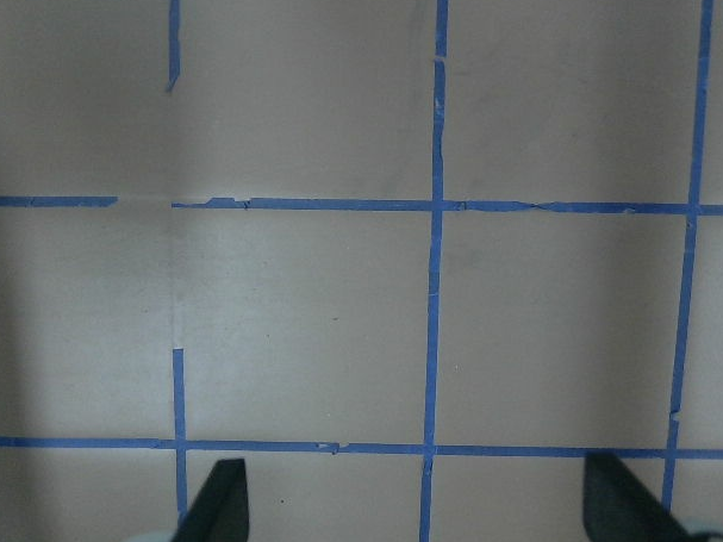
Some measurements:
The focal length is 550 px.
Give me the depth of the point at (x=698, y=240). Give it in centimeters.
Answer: About 51.3 cm from the camera.
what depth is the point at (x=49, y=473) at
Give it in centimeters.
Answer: Close to 56.4 cm.
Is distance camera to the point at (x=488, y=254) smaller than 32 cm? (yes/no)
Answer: no
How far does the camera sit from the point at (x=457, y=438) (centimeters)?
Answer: 54.5 cm or so.
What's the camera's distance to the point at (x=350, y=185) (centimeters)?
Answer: It's about 51.8 cm away.
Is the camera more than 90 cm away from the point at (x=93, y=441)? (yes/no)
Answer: no
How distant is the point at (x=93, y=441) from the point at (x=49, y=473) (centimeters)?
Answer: 5.9 cm or so.
